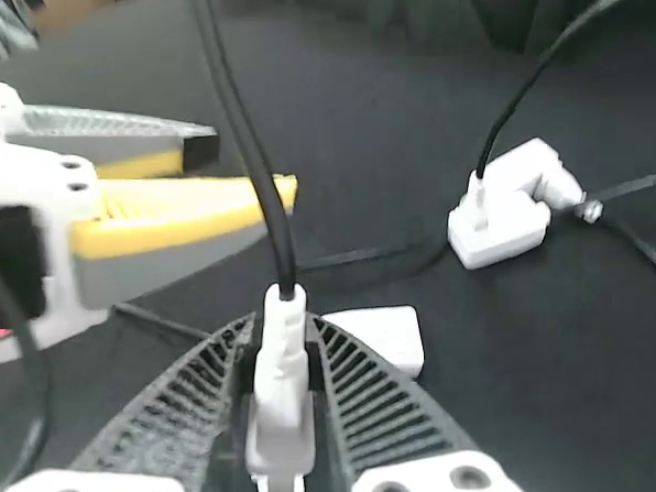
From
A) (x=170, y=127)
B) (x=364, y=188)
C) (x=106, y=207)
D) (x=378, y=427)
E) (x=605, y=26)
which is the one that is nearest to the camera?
(x=378, y=427)

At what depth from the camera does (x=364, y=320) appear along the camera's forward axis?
9.66 inches

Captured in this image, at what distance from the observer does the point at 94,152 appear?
15.5cm

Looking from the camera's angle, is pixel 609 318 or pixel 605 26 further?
pixel 605 26

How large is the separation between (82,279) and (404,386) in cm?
7.7

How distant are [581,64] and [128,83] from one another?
40.0 centimetres

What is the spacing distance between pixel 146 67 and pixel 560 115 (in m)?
0.38

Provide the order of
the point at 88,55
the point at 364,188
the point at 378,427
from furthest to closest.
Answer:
the point at 88,55, the point at 364,188, the point at 378,427

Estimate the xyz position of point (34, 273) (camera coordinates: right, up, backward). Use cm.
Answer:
(-6.7, -0.6, -11.3)

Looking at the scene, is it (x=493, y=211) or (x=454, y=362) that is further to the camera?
(x=493, y=211)

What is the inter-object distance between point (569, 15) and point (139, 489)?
48.1 cm

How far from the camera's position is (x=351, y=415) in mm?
91

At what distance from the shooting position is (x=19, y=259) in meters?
0.11

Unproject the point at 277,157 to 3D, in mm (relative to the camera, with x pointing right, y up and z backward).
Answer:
(-37, 65, -369)

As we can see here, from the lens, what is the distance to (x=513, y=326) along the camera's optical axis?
0.26 metres

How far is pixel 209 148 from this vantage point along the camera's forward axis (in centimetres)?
17.6

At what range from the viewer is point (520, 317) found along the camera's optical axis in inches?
10.32

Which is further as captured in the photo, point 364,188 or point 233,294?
point 364,188

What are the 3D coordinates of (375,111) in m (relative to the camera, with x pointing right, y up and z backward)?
(0.038, 0.107, -0.398)

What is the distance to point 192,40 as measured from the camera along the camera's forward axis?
1.696ft

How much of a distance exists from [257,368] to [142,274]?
0.04 metres

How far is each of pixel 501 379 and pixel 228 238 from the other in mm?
171

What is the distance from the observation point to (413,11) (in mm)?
497
